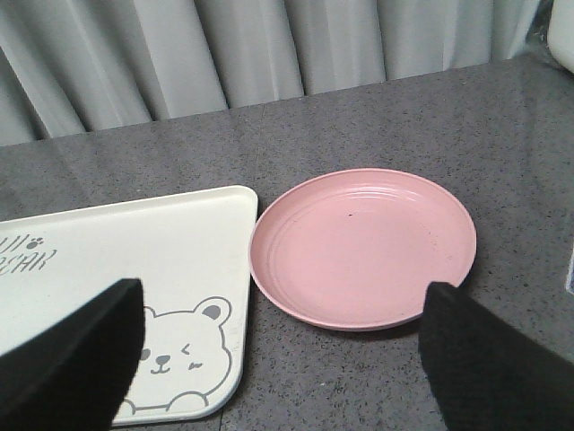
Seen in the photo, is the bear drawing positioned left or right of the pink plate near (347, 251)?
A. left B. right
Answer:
A
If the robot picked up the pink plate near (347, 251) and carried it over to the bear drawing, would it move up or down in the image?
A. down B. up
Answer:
A
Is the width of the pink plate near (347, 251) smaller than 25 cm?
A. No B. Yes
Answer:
B
